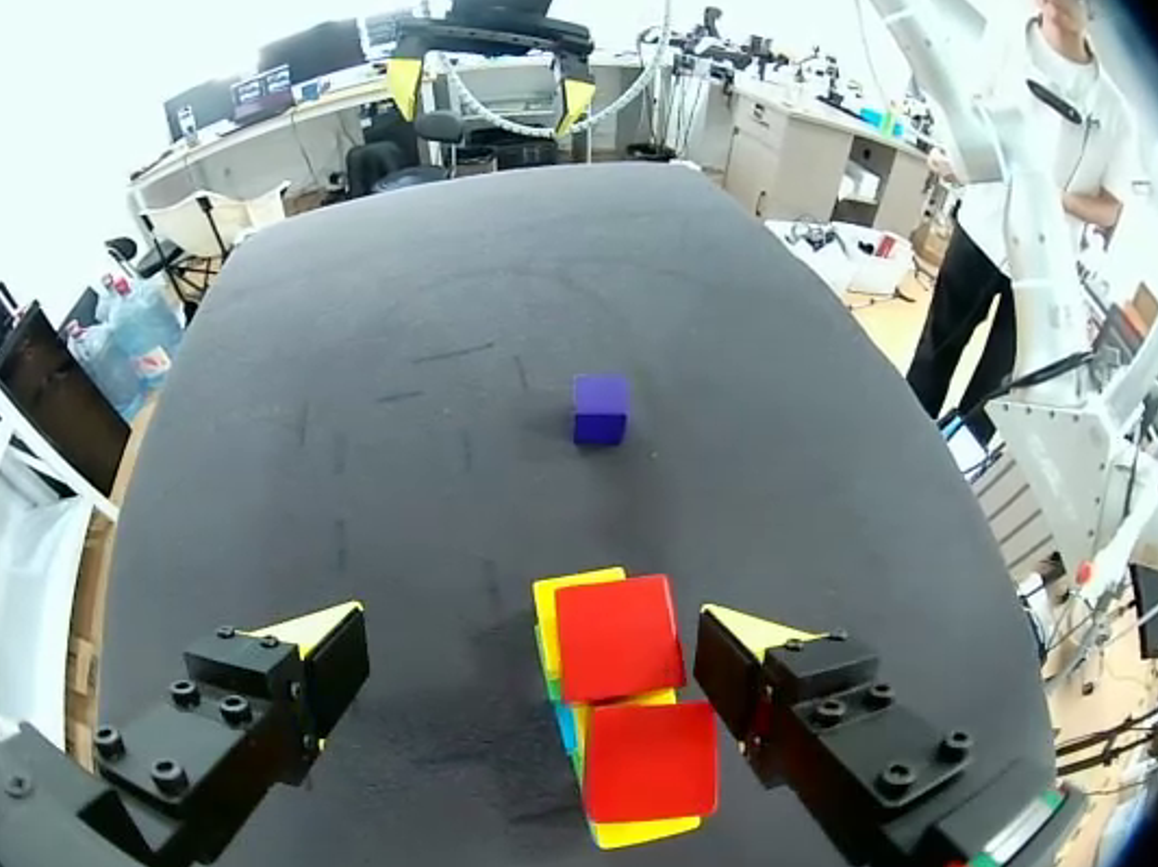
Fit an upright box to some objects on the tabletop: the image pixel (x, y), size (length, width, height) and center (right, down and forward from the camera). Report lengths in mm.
purple cube: [600, 400], [31, 31, 30], [13, -12, 284] mm

